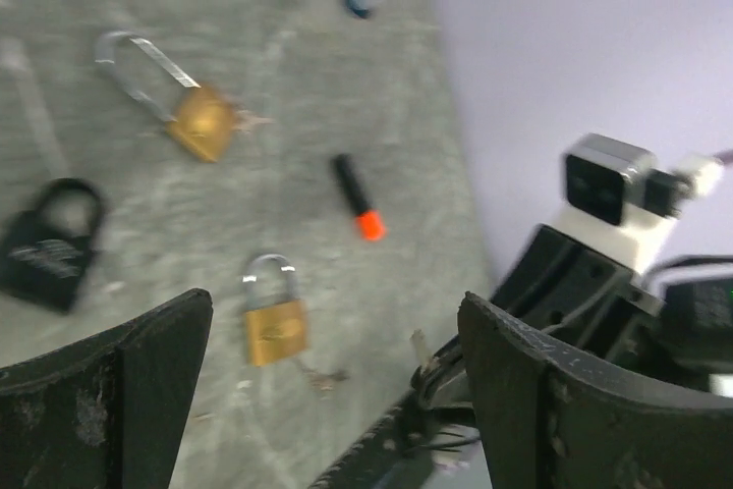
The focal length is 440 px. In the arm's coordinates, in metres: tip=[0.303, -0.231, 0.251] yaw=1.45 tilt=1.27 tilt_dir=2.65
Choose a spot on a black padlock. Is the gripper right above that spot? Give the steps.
Black padlock: at (36, 262)
Going straight down, the gripper lands at: (82, 317)
Error right in the picture ≈ -0.038 m
Error up in the picture ≈ 0.031 m
Picture right, in the arm's axes = (cos(yaw), sin(yaw)) = (cos(1.45), sin(1.45)) = (0.121, 0.993)
Picture up, in the arm's axes = (-sin(yaw), cos(yaw)) = (-0.993, 0.121)
Move = error right · picture right + error up · picture up = -0.038 · (0.121, 0.993) + 0.031 · (-0.993, 0.121) = (-0.035, -0.034) m
Target = tip + move = (0.303, -0.231) + (-0.035, -0.034) = (0.268, -0.265) m
Distance to move = √((-0.035)² + (-0.034)²) = 0.049 m
Lined up (within 0.02 m)? 0.049 ≥ 0.02, so no
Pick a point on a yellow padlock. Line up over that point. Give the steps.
Yellow padlock: at (201, 124)
Going straight down, the gripper lands at: (82, 317)
Error right in the picture ≈ 0.060 m
Error up in the picture ≈ 0.159 m
Picture right, in the arm's axes = (cos(yaw), sin(yaw)) = (cos(1.45), sin(1.45)) = (0.121, 0.993)
Picture up, in the arm's axes = (-sin(yaw), cos(yaw)) = (-0.993, 0.121)
Move = error right · picture right + error up · picture up = 0.060 · (0.121, 0.993) + 0.159 · (-0.993, 0.121) = (-0.151, 0.079) m
Target = tip + move = (0.303, -0.231) + (-0.151, 0.079) = (0.152, -0.152) m
Distance to move = √((-0.151)² + 0.079²) = 0.170 m
Lined up already (within 0.02 m)? 0.170 ≥ 0.02, so no
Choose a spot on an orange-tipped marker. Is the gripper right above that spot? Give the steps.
Orange-tipped marker: at (369, 219)
Going straight down, the gripper lands at: (82, 317)
Error right in the picture ≈ 0.281 m
Error up in the picture ≈ 0.126 m
Picture right, in the arm's axes = (cos(yaw), sin(yaw)) = (cos(1.45), sin(1.45)) = (0.121, 0.993)
Picture up, in the arm's axes = (-sin(yaw), cos(yaw)) = (-0.993, 0.121)
Move = error right · picture right + error up · picture up = 0.281 · (0.121, 0.993) + 0.126 · (-0.993, 0.121) = (-0.091, 0.294) m
Target = tip + move = (0.303, -0.231) + (-0.091, 0.294) = (0.212, 0.063) m
Distance to move = √((-0.091)² + 0.294²) = 0.308 m
Lined up (within 0.02 m)? 0.308 ≥ 0.02, so no
